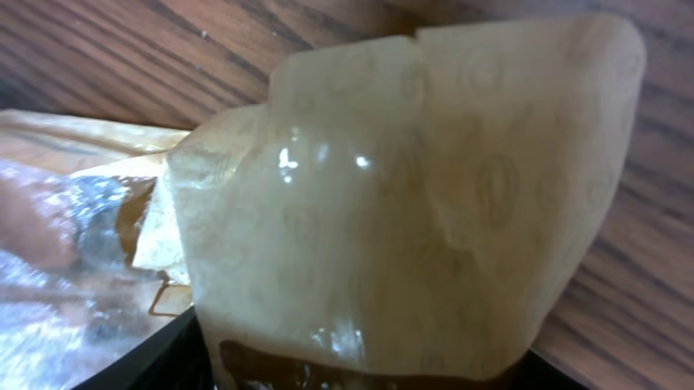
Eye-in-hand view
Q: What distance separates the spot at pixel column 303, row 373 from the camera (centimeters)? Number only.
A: 6.8
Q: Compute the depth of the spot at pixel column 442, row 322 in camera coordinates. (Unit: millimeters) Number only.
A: 68
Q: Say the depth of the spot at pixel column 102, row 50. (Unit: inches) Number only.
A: 3.8
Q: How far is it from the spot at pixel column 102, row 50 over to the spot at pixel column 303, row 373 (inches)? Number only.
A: 4.0
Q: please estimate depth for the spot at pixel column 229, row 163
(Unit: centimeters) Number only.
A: 8.2
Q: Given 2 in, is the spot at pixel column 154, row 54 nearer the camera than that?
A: no
